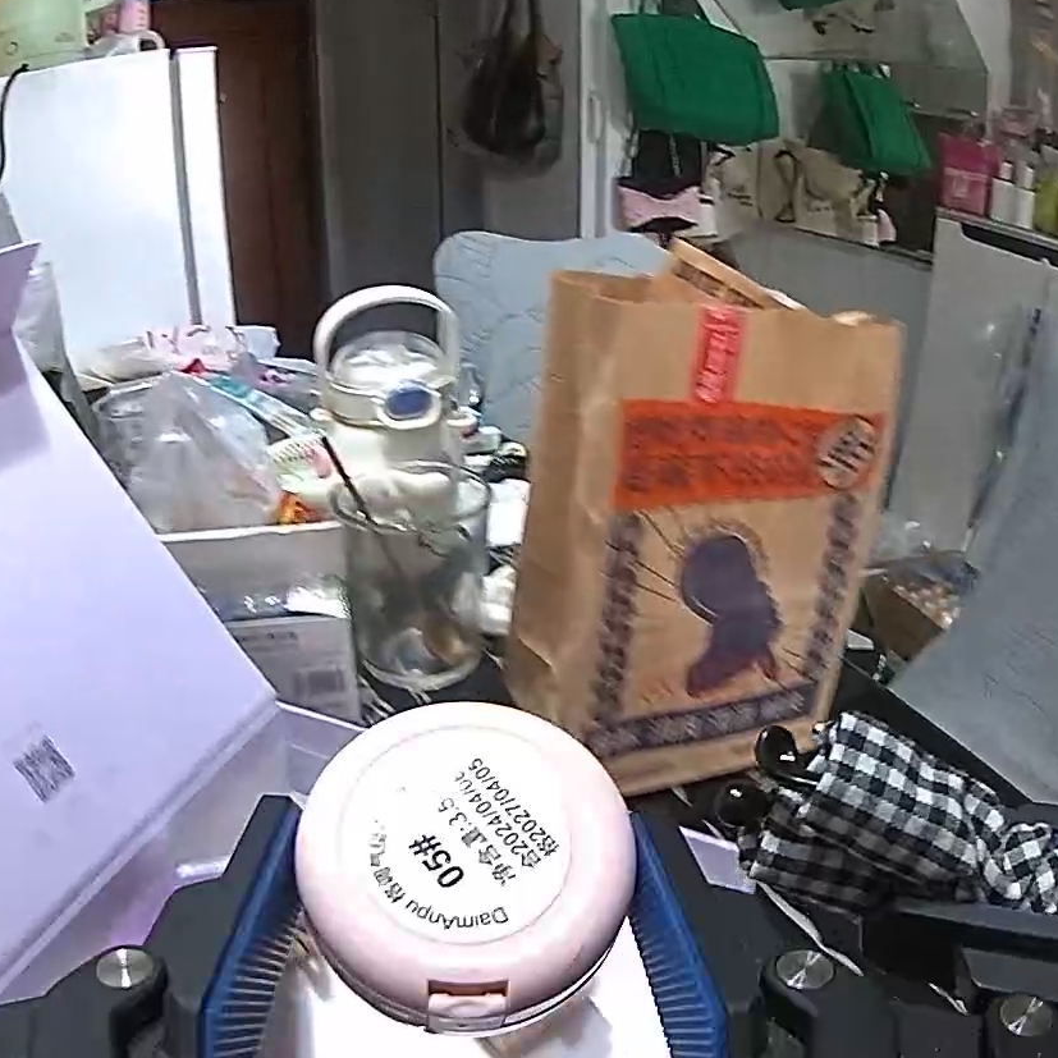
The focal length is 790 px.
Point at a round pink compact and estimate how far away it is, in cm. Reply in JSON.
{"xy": [462, 847], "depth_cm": 10.4}
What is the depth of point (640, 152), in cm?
169.7
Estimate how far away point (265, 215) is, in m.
3.384
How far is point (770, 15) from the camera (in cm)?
167.2
